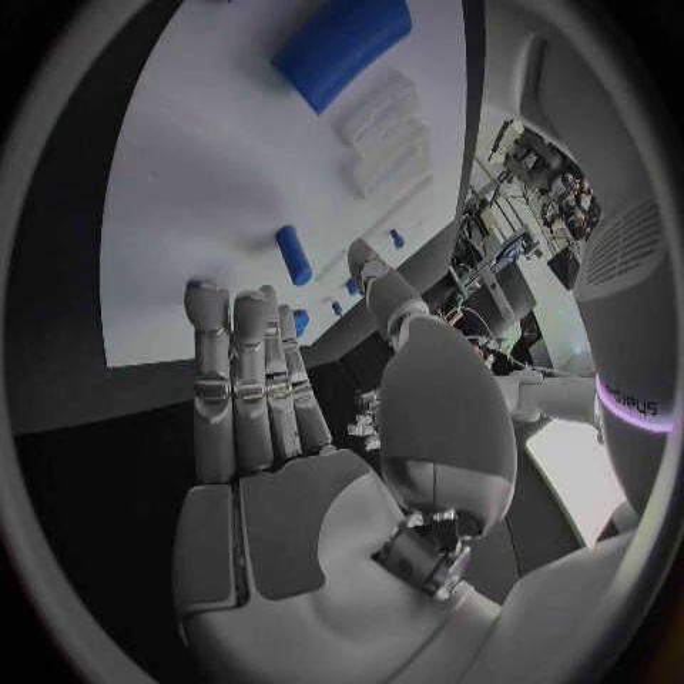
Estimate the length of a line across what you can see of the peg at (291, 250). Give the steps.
True size ≈ 4.6 cm
Edges: (282, 226), (305, 284)
Apparent size = √((305 - 282)² + (284 - 226)²) = 62 px
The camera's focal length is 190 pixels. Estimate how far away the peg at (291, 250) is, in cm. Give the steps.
Depth = focal length · true size / apparent size = 190 · 4.6 / 62 = 14.1 cm
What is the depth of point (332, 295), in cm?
30.8
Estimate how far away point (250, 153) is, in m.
0.09
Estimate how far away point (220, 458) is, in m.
0.07
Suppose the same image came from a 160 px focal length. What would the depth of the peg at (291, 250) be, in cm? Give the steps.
Depth = focal length · true size / apparent size = 160 · 4.6 / 62 = 11.9 cm
